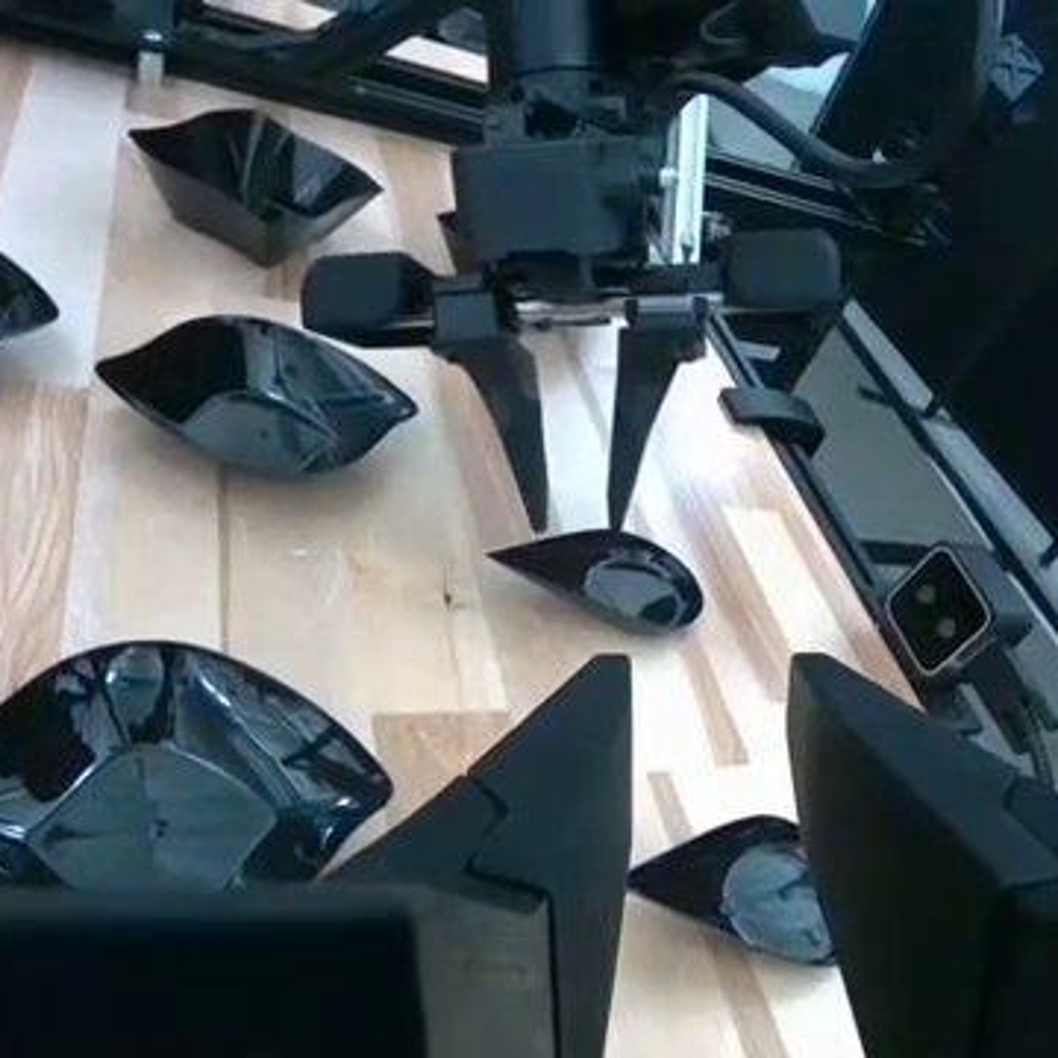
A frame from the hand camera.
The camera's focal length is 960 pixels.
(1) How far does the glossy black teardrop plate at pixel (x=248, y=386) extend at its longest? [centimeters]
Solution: 9.1 centimetres
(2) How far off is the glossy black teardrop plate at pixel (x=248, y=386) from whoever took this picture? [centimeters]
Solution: 34.8 centimetres
